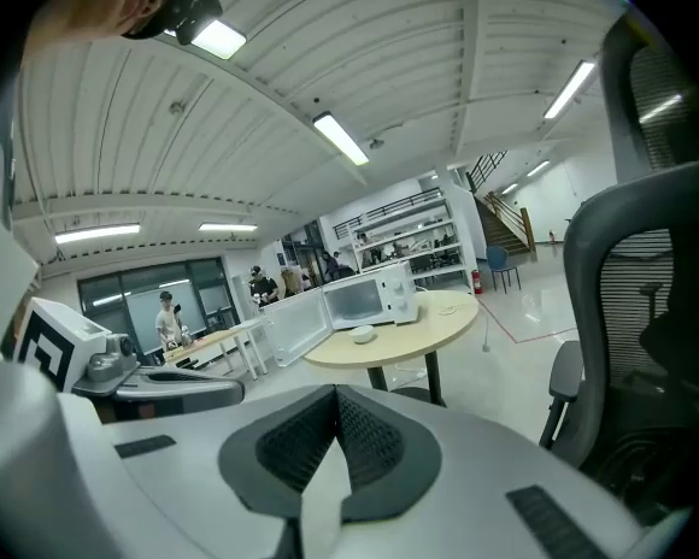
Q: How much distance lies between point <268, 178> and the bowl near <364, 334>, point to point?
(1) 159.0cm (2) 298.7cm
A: (2)
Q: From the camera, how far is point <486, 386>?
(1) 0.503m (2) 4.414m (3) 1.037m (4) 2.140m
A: (3)
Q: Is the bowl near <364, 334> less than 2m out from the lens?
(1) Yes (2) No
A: (1)
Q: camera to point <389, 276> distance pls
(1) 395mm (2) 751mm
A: (2)
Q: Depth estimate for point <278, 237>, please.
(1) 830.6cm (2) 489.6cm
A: (2)
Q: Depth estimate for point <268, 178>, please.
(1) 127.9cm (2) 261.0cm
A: (2)
